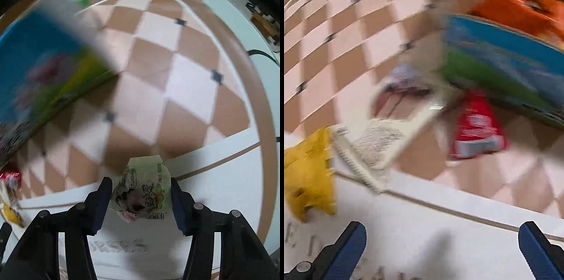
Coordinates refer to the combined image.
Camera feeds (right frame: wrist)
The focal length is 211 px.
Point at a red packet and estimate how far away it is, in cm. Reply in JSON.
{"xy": [475, 126], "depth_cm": 17.5}
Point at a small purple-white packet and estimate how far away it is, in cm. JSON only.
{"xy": [405, 78], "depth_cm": 18.1}
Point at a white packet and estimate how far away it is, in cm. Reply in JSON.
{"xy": [378, 140], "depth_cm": 17.5}
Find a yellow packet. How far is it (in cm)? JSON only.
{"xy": [306, 171], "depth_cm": 16.8}
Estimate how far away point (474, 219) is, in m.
0.188
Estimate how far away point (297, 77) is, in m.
0.208
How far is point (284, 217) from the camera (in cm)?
18.1
